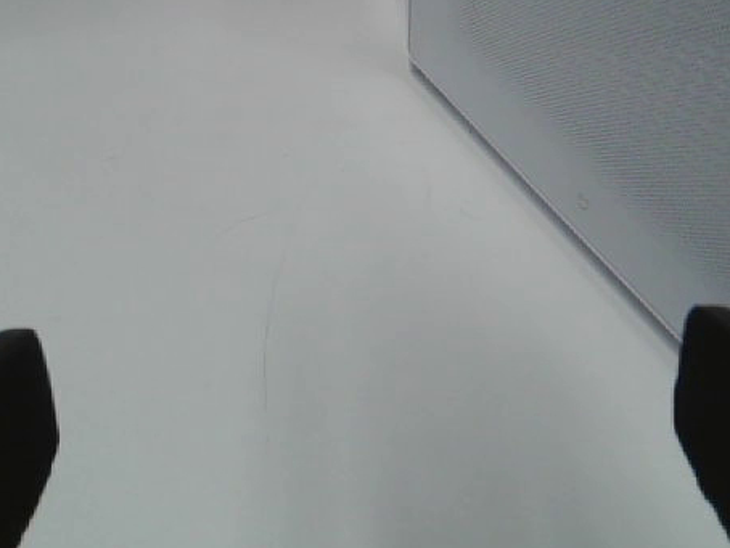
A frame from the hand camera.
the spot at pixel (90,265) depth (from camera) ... 45 centimeters
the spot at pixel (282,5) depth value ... 59 centimeters
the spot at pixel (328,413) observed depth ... 39 centimeters
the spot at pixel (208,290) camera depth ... 44 centimeters
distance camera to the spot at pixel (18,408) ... 11 centimeters
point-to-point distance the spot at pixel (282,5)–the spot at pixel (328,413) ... 34 centimeters
